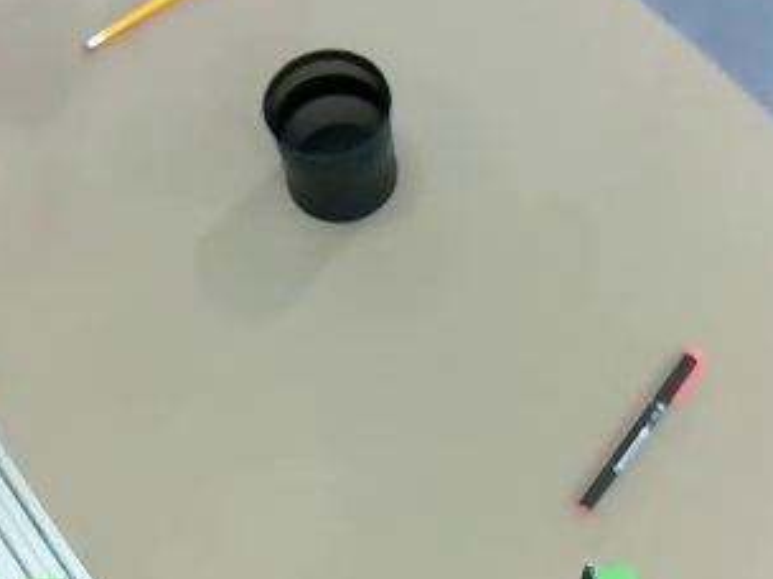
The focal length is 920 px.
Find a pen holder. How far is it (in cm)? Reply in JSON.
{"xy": [329, 97], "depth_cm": 61.8}
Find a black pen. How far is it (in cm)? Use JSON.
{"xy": [675, 387], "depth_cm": 58.1}
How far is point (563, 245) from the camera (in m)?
0.630
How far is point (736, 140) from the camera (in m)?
0.638
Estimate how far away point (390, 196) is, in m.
0.657
